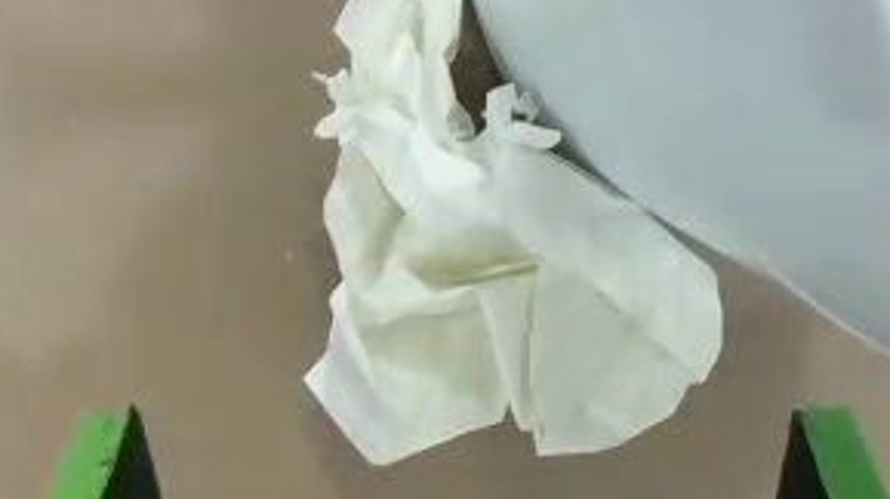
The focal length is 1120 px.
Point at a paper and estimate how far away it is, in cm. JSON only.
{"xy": [503, 288], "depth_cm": 15.8}
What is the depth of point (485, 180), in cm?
15.6
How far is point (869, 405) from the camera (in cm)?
20.6
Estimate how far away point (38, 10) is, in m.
0.163
